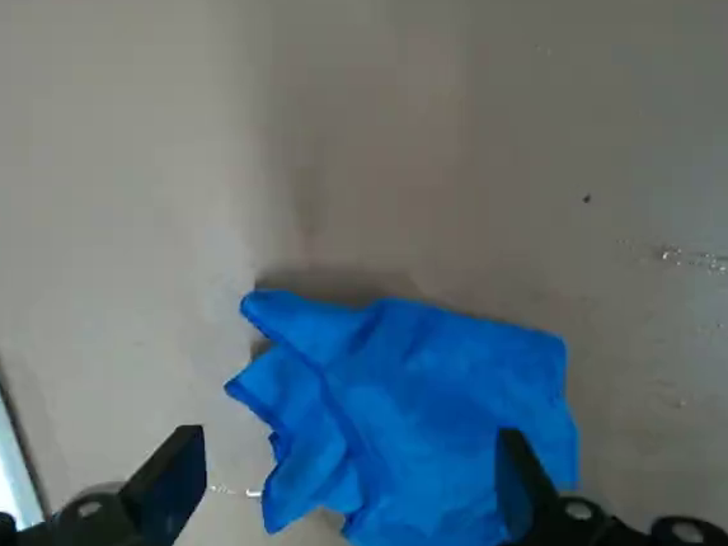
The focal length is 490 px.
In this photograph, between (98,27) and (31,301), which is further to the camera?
(31,301)

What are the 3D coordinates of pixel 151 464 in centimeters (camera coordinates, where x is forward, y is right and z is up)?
(11.7, -5.0, -4.5)

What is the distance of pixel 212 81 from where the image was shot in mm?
210

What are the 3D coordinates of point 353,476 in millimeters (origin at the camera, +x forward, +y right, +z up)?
(216, -4, -90)

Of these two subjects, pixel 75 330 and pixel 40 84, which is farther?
pixel 75 330

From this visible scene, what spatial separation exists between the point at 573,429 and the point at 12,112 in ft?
0.957

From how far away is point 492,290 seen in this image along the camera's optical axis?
0.228m

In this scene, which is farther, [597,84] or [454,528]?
[454,528]

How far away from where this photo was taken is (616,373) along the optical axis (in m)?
0.234

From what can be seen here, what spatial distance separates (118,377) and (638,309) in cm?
25.2

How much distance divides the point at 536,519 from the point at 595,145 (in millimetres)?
169

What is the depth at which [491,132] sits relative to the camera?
0.210 meters

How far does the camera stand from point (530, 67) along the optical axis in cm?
20.4

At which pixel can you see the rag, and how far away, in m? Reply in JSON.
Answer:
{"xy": [409, 426], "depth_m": 0.211}

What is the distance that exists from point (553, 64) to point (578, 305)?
10.8cm

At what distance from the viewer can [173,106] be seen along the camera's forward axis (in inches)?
8.40

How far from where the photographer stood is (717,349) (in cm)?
22.9

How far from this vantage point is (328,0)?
0.660 ft
